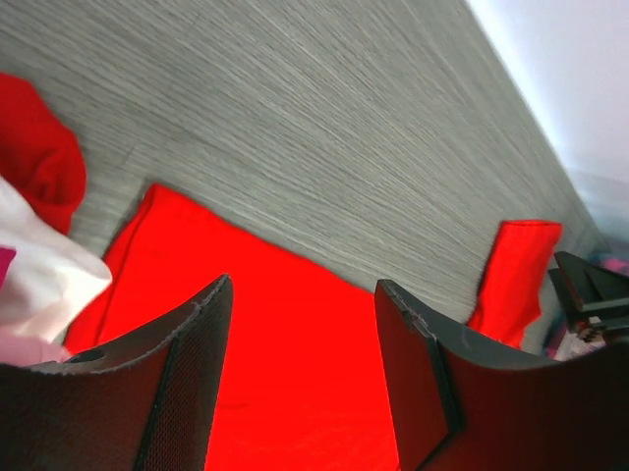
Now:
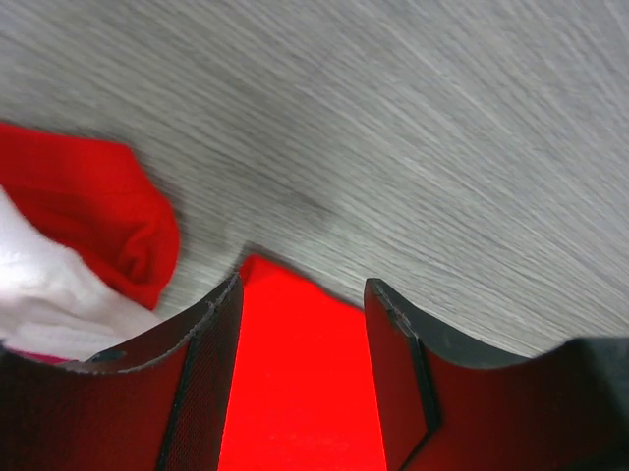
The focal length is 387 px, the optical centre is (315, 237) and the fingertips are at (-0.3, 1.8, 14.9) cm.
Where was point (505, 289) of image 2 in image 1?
[365, 215]
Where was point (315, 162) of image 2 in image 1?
[199, 104]
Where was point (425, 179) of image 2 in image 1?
[288, 120]
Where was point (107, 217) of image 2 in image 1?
[18, 144]
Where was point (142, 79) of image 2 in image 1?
[37, 24]
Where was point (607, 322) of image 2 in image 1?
[444, 241]
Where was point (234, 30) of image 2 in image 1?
out of view
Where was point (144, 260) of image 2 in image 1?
[55, 187]
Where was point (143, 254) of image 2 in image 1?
[54, 181]
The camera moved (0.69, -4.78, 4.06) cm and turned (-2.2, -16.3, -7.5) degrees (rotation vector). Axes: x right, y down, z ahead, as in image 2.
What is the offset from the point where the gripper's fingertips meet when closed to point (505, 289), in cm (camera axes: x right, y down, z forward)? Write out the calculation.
In image 1: (365, 215)
Lens distortion: small
Corrected for the turn = (365, 215) rotated by (2.2, 16.3, 7.5) degrees = (488, 212)
Shift in y = 212 − 289 = -77 px
Pixels from centre = 212 − 237 = -25 px
Depth = (focal length × move down − pixels from centre × move ahead) ÷ shift = (387 × (-4.78) − (-25) × 4.06) ÷ (-77) = (-1849.86 − (-101.5)) ÷ (-77) = -1748.36 ÷ (-77) = 22.7 cm
Right of the camera ≈ 11.3 cm
Down from the camera ≈ 3.1 cm
From the fingertips = (right, down, depth) − fingertips = (11.3, 3.1, 22.7) − (-0.3, 1.8, 14.9) = (11.6, 1.3, 7.8) cm
Is that point where the fingertips would close? no
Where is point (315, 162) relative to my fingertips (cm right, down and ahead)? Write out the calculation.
In image 1: (199, 104)
Lens distortion: small
Corrected for the turn = (199, 104) rotated by (2.2, 16.3, 7.5) degrees = (330, 86)
Shift in y = 86 − 162 = -76 px
Pixels from centre = 86 − 237 = -151 px
Depth = (focal length × move down − pixels from centre × move ahead) ÷ shift = (387 × (-4.78) − (-151) × 4.06) ÷ (-76) = (-1849.86 − (-613.06)) ÷ (-76) = -1236.8 ÷ (-76) = 16.3 cm
Right of the camera = (x − centre x) × depth ÷ focal length = (315 − 315) × 16.3 ÷ 387 = 0.0 cm
Down from the camera = (y − centre y) × depth ÷ focal length = (162 − 237) × 16.3 ÷ 387 = -3.2 cm
From the fingertips = (right, down, depth) − fingertips = (0.0, -3.2, 16.3) − (-0.3, 1.8, 14.9) = (0.3, -5.0, 1.4) cm
Is that point where the fingertips would close? no
